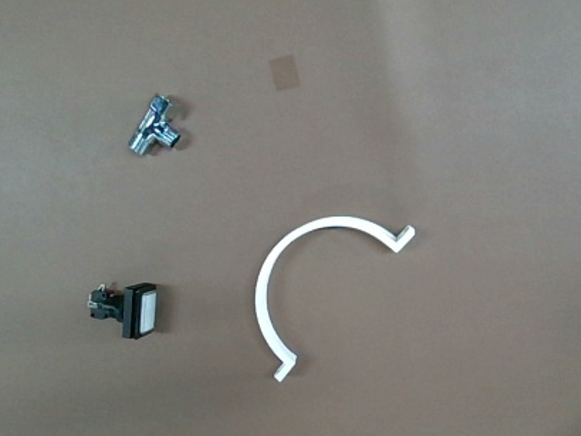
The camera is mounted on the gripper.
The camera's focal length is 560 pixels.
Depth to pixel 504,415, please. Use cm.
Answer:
53.5
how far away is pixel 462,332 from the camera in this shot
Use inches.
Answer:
21.1
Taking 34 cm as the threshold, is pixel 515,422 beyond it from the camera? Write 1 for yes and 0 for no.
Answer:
1
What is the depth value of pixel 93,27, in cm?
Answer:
55.6
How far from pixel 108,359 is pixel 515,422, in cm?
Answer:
42.2
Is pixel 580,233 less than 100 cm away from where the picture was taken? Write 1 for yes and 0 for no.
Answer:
1
